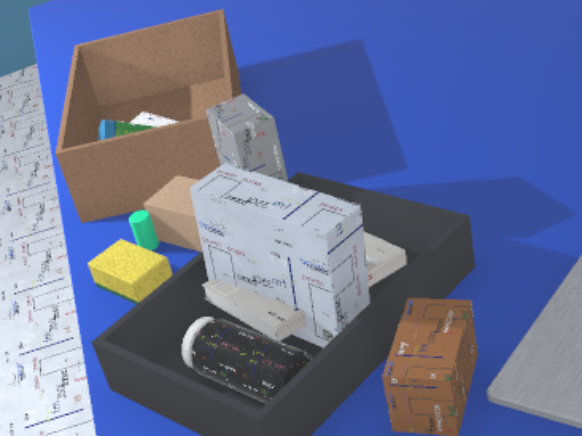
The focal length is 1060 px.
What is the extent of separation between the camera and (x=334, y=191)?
53.98 inches

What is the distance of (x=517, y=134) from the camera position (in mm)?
1526

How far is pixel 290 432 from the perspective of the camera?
3.538 ft

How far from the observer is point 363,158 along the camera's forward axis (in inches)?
61.29

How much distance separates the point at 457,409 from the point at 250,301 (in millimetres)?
276

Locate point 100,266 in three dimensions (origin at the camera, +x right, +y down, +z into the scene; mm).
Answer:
(-250, 63, 1385)

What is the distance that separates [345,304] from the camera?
45.61 inches

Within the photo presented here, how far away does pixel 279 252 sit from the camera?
45.55 inches

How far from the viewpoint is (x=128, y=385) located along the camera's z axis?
3.919 feet

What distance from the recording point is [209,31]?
1822mm

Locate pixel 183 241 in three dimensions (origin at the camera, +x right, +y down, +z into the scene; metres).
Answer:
(-0.146, 0.031, 1.447)

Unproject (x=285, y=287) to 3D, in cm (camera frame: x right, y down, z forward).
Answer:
(-0.6, 7.7, 118.1)

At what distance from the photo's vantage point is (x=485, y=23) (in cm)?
184.0

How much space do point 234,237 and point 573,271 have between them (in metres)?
0.39

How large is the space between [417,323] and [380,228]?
0.870 ft
